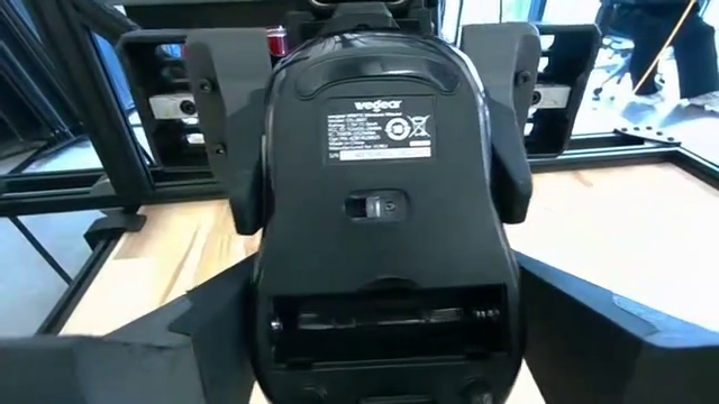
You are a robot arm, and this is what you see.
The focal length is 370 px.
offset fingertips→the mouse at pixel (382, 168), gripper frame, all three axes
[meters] left: 0.005, up: 0.034, back: 0.017
